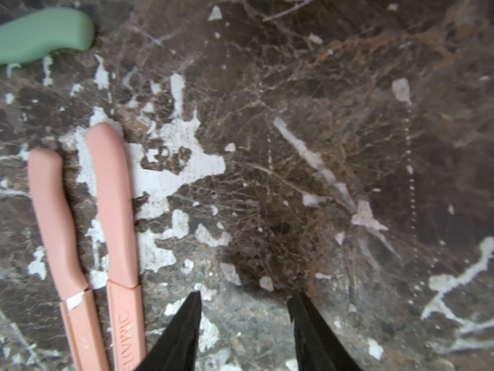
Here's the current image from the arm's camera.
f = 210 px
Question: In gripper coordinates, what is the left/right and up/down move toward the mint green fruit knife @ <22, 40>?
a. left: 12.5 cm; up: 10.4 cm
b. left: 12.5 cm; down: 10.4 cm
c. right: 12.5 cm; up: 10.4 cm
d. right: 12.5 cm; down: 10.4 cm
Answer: a

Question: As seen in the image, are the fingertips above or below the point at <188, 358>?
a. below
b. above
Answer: b

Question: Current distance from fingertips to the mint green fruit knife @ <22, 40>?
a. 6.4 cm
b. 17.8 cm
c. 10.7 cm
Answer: b

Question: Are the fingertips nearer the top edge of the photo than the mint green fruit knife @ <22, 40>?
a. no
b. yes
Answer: a

